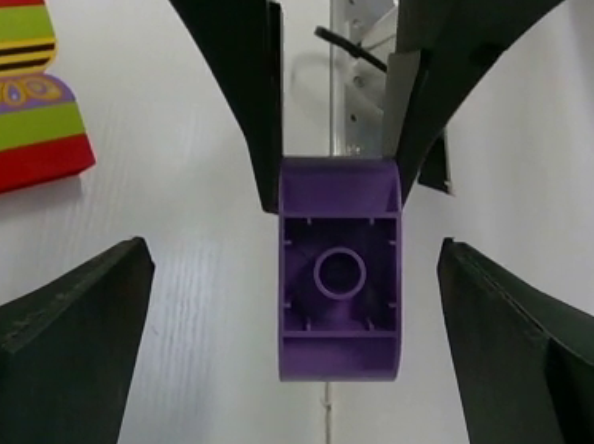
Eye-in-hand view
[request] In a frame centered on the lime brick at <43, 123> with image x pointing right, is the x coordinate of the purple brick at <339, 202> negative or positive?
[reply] positive
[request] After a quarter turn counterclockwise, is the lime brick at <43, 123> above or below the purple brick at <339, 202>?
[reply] below
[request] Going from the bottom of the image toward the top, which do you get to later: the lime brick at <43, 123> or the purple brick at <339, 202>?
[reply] the lime brick
